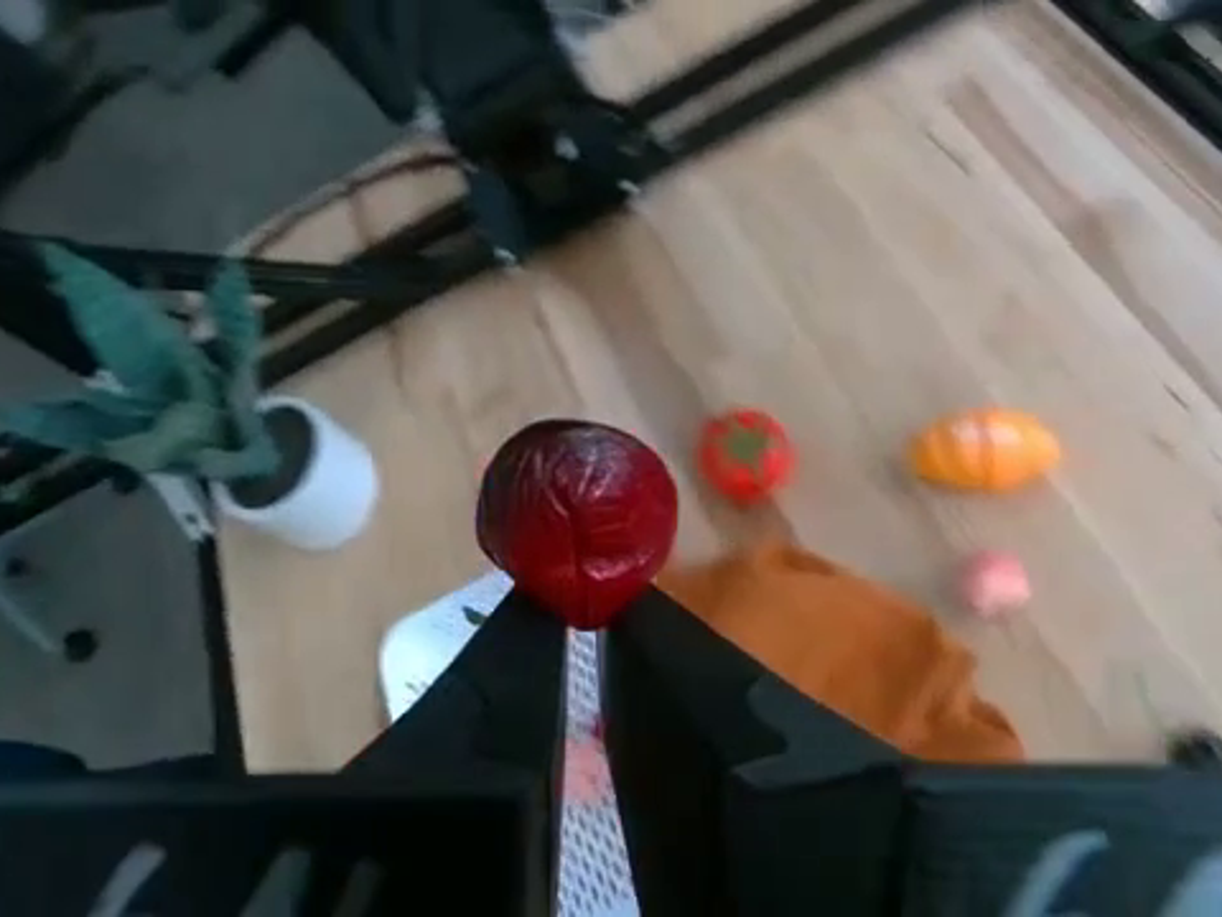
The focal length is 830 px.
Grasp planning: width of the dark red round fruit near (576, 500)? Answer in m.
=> Approximately 0.02 m.
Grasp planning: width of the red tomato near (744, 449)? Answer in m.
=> Approximately 0.06 m.
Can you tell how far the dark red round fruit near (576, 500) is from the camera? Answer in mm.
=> Approximately 93 mm.
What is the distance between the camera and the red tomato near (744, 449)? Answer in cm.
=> Approximately 48 cm.
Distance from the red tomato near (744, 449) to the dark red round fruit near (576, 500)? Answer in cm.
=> Approximately 41 cm.
